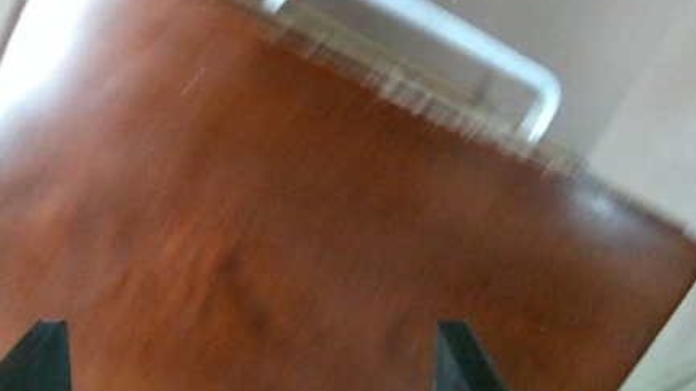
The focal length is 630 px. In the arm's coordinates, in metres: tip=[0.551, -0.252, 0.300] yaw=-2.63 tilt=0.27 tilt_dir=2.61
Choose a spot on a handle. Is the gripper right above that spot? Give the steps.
Handle: pixel (412, 20)
Spot straight below the gripper: (228, 188)
Offset right in the image ~ 0.150 m
Offset up in the image ~ 0.027 m
Image right, in the arm's axes = (cos(yaw), sin(yaw)) = (cos(-2.63), sin(-2.63)) = (-0.872, -0.490)
Image up, in the arm's axes = (-sin(yaw), cos(yaw)) = (0.490, -0.872)
Move = offset right * image right + offset up * image up = 0.150 * (-0.872, -0.490) + 0.027 * (0.490, -0.872) = (-0.118, -0.097) m
Target = tip + move = (0.551, -0.252) + (-0.118, -0.097) = (0.433, -0.349) m
Distance to move = sqrt((-0.118)**2 + (-0.097)**2) = 0.153 m
Lined up (within 0.02 m)? 0.153 >= 0.02, so no
